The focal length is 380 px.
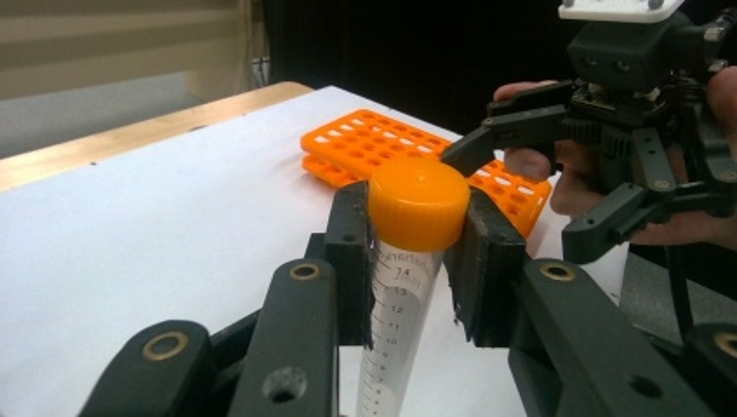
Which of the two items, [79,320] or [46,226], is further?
[46,226]

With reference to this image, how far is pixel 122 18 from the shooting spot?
1346mm

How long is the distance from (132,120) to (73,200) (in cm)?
173.0

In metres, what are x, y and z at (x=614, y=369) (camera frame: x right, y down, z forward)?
(0.034, 0.022, 0.051)

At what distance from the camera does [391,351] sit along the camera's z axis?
114 mm

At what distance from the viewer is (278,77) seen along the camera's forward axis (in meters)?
1.47

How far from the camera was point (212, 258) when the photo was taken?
1.023ft

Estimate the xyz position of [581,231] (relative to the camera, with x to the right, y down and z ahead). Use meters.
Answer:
(0.087, 0.009, 0.153)

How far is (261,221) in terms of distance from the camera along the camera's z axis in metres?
0.36

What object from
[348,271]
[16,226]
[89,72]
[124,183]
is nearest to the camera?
[348,271]

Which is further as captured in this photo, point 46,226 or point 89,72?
point 89,72

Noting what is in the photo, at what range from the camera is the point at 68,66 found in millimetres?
1290

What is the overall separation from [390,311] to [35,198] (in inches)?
15.42

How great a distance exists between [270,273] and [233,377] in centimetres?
24.9

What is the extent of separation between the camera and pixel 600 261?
36.6 cm

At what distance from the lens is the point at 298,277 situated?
0.239ft

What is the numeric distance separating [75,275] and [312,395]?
316 mm
